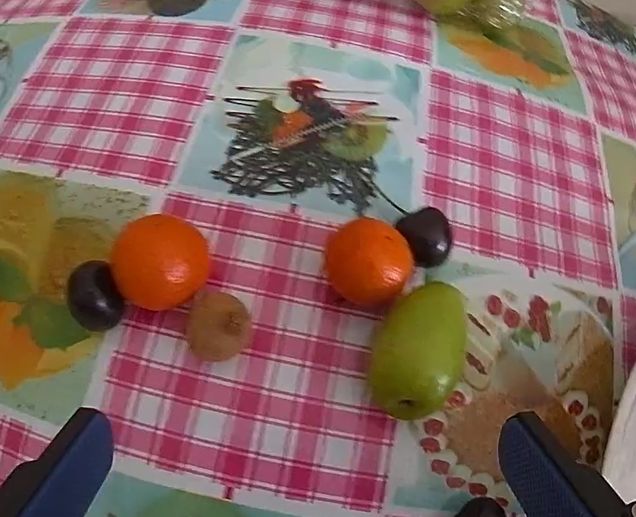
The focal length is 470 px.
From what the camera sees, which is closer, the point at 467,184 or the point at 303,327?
the point at 303,327

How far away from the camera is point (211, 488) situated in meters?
0.16

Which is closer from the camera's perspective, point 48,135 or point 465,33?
point 48,135

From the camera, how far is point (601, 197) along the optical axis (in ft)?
0.80

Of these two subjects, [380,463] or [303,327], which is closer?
[380,463]

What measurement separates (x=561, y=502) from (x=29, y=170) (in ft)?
0.84

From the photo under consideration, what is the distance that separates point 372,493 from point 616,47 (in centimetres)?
41.0

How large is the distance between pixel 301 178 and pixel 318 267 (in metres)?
0.05

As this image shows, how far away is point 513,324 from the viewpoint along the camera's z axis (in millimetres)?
203

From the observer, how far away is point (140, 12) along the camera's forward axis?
26.2 centimetres

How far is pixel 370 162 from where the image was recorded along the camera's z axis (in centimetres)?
23.1

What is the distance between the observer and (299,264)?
7.99 inches

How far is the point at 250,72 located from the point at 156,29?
2.96 inches

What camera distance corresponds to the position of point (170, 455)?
16.2cm

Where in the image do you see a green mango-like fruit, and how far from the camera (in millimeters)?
(419, 352), 160 millimeters

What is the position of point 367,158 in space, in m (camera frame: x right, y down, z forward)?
(0.025, -0.050, 0.232)

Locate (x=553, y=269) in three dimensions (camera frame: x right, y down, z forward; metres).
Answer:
(0.121, 0.005, 0.217)

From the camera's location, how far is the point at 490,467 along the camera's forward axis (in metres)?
0.17
